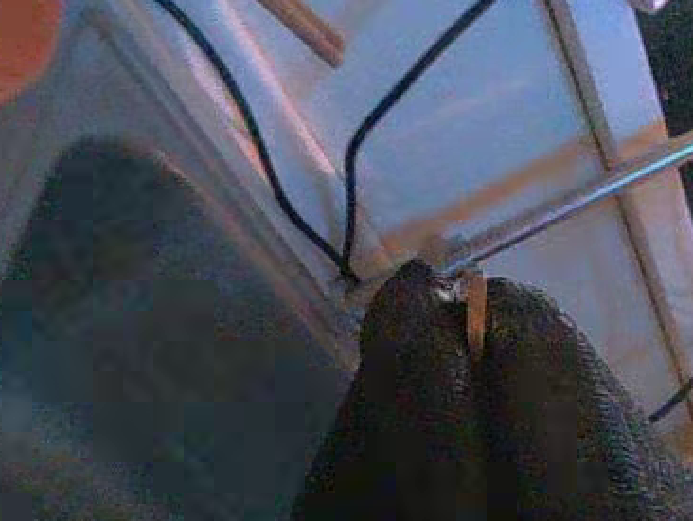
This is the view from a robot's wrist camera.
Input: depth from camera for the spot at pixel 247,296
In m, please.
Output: 0.413
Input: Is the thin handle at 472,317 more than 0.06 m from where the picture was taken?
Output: yes
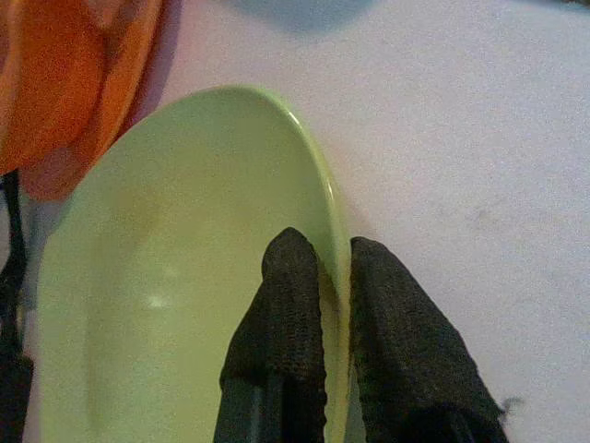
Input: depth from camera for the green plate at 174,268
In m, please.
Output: 0.172
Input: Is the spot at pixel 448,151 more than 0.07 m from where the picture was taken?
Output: yes
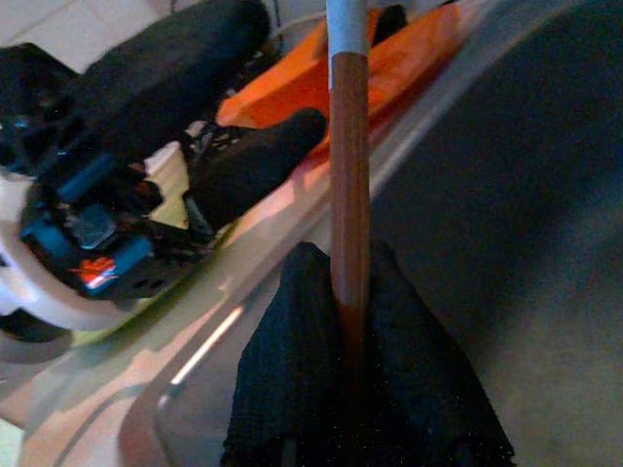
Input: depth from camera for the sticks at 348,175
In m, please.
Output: 0.085
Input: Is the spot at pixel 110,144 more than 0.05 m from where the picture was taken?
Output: yes
